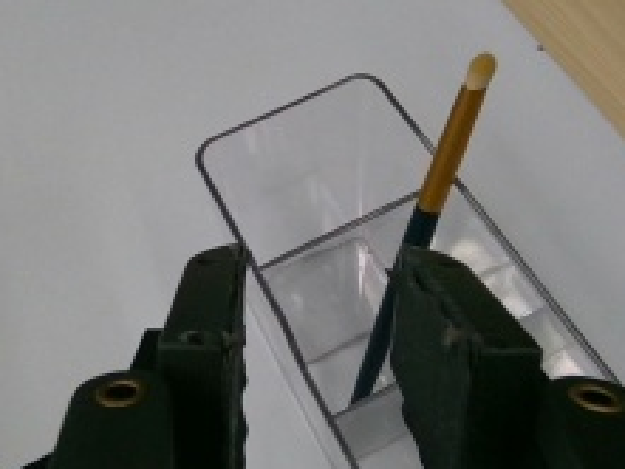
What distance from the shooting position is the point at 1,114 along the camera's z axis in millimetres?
326

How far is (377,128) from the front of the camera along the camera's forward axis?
0.20 meters

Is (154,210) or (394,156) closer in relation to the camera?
(394,156)

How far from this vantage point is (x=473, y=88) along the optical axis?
156 mm

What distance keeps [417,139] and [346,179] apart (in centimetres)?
4.1

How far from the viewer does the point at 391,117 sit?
0.19 metres

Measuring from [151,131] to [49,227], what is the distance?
72 millimetres

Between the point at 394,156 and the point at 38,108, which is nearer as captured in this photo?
the point at 394,156

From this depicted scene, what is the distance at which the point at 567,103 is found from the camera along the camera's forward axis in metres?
0.32

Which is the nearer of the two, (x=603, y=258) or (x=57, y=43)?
(x=603, y=258)

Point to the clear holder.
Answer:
(304, 165)

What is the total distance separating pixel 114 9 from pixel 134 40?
0.103ft

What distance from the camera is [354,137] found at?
20.8cm

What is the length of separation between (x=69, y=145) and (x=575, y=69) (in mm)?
282

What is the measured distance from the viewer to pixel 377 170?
8.27 inches

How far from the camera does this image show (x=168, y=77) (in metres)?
0.33

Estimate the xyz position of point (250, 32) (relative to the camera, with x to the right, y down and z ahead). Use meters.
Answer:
(-0.036, -0.114, 0.348)

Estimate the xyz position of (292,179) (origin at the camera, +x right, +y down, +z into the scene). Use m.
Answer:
(-0.007, -0.018, 0.205)
